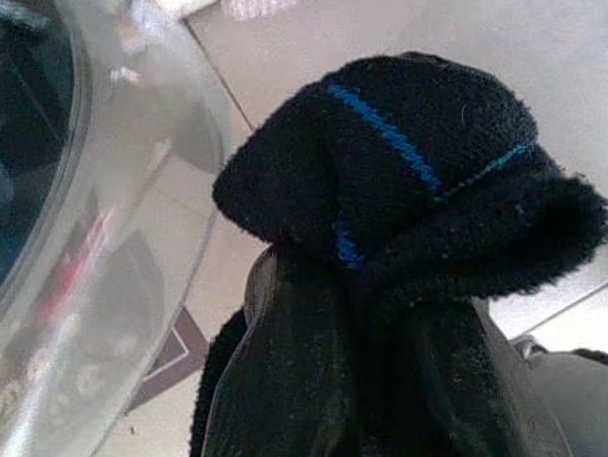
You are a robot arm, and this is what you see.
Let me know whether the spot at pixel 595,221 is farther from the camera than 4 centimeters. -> yes
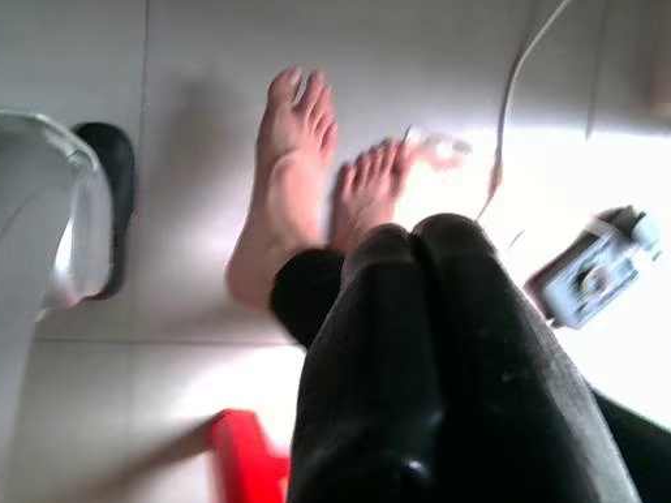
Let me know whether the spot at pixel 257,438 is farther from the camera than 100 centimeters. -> no
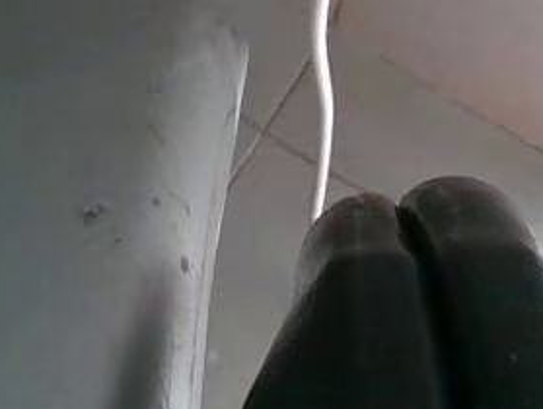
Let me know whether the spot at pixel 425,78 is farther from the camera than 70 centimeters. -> no
